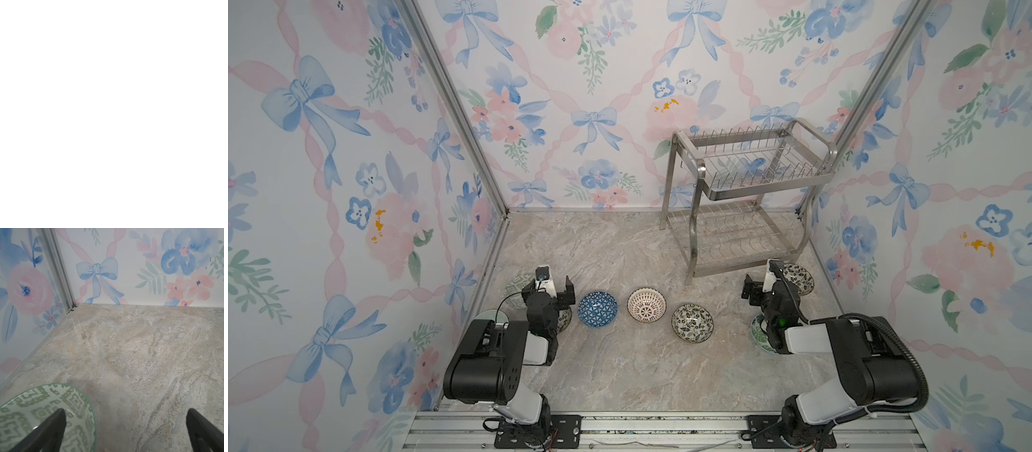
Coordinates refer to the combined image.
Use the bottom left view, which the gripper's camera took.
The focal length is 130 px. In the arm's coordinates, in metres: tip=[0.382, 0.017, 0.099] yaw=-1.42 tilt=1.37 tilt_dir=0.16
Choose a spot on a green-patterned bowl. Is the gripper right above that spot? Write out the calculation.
Green-patterned bowl: pixel (29, 418)
Where the gripper would land: (130, 451)
Error right in the picture: about -0.118 m
Error up in the picture: about 0.024 m
Picture right, in the arm's axes = (cos(yaw), sin(yaw)) = (cos(-1.42), sin(-1.42)) = (0.150, -0.989)
Picture up, in the arm's axes = (-sin(yaw), cos(yaw)) = (0.989, 0.150)
Move = error right * picture right + error up * picture up = -0.118 * (0.150, -0.989) + 0.024 * (0.989, 0.150) = (0.006, 0.120) m
Goal = tip + move = (0.382, 0.017) + (0.006, 0.120) = (0.388, 0.137) m
Length of the move = sqrt(0.006^2 + 0.120^2) = 0.120 m
Lined up (within 0.02 m)? 0.120 >= 0.02, so no
